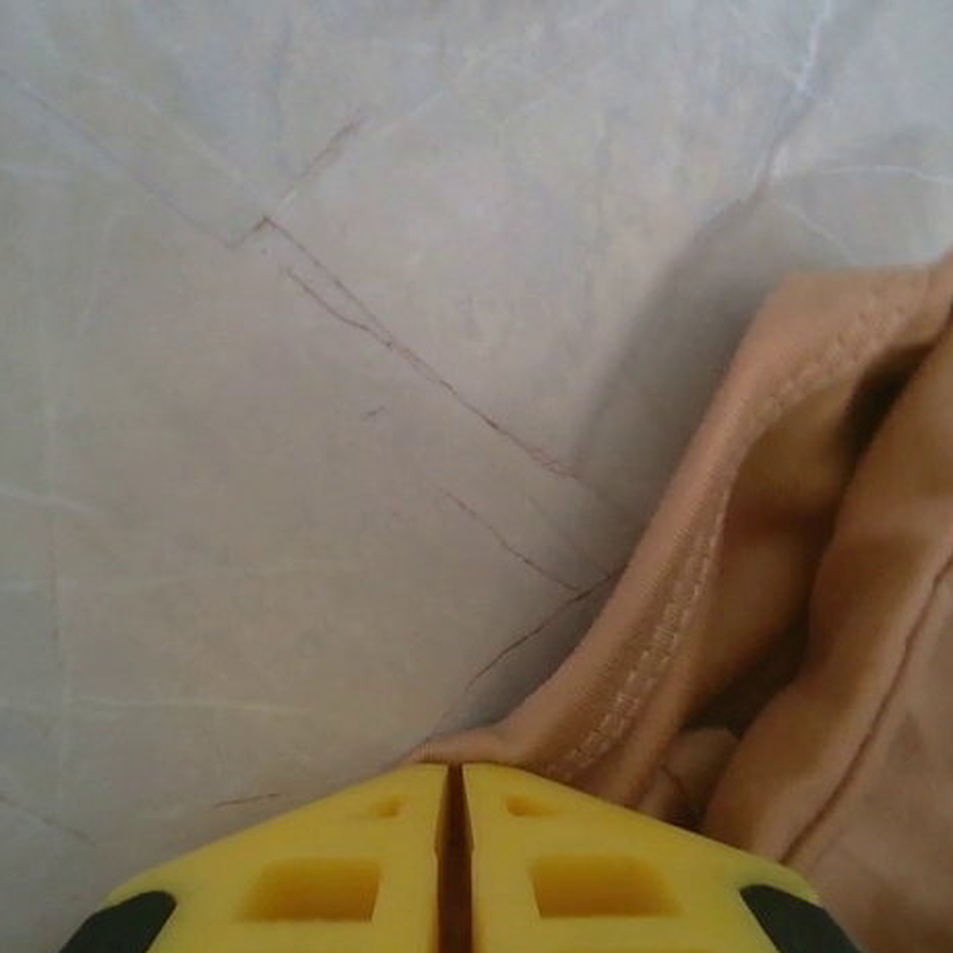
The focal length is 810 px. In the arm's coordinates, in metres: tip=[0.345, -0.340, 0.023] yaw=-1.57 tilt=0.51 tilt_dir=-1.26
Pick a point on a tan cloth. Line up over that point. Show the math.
Tan cloth: pixel (786, 687)
Going straight down, the gripper lands at: (445, 795)
Gap right in the image ≈ 0.040 m
Gap up in the image ≈ 0.010 m
Image right, in the arm's axes = (cos(yaw), sin(yaw)) = (cos(-1.57), sin(-1.57)) = (0.001, -1.000)
Image up, in the arm's axes = (-sin(yaw), cos(yaw)) = (1.000, 0.001)
Move = gap right · image right + gap up · image up = 0.040 · (0.001, -1.000) + 0.010 · (1.000, 0.001) = (0.010, -0.040) m
Goal = tip + move = (0.345, -0.340) + (0.010, -0.040) = (0.355, -0.380) m
Length of the move = √(0.010² + (-0.040)²) = 0.041 m
Lined up to begin with (within 0.02 m)? 0.041 ≥ 0.02, so no
